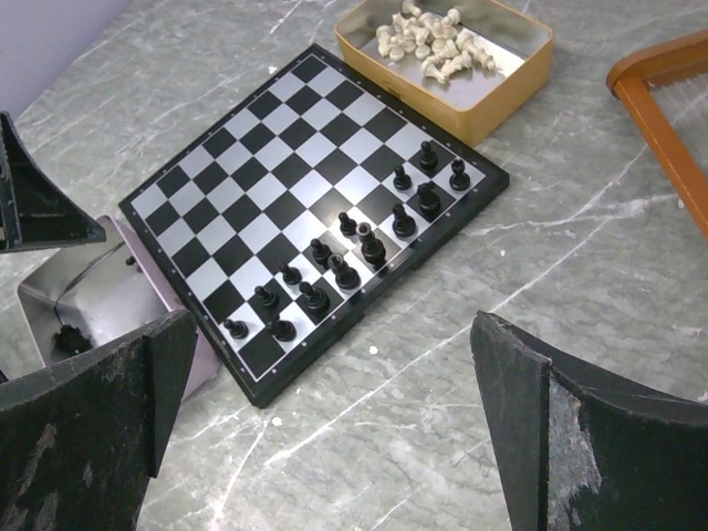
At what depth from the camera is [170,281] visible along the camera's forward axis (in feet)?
1.47

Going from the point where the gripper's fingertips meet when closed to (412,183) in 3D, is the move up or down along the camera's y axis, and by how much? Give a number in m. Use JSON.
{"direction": "up", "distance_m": 0.090}

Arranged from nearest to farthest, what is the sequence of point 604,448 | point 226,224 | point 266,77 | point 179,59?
1. point 604,448
2. point 226,224
3. point 266,77
4. point 179,59

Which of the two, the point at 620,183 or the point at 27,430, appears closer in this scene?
the point at 27,430

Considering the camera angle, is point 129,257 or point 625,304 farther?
point 129,257

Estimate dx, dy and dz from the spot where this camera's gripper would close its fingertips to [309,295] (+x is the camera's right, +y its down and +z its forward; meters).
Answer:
(-0.028, 0.006, 0.228)

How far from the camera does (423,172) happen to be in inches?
16.73

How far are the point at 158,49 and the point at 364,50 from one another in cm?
30.3

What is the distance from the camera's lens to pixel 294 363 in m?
0.38

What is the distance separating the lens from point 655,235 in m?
0.36

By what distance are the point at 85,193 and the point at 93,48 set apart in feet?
0.89

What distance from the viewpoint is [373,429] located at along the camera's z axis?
0.36 meters

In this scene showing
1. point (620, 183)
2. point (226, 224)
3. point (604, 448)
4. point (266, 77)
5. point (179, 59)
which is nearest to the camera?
point (604, 448)

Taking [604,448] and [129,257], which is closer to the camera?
[604,448]

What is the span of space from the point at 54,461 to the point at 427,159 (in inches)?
15.09

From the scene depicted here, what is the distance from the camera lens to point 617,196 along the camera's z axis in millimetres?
386

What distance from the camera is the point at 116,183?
1.795 feet

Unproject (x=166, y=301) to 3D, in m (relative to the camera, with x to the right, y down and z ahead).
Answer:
(-0.156, 0.030, 0.398)

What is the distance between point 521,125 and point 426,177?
10.5 cm

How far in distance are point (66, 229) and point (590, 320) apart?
410 mm

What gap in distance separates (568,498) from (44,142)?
2.367 ft

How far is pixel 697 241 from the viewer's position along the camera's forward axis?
35.5 cm

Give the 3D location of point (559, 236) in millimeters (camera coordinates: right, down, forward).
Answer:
(164, -23, 385)

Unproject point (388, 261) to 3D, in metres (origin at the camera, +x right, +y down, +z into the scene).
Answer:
(0.028, -0.003, 0.395)

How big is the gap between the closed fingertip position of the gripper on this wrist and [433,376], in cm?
23.4

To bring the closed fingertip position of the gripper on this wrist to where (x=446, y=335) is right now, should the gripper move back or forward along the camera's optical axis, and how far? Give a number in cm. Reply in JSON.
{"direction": "forward", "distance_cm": 22.5}

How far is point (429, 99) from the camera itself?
0.42 metres
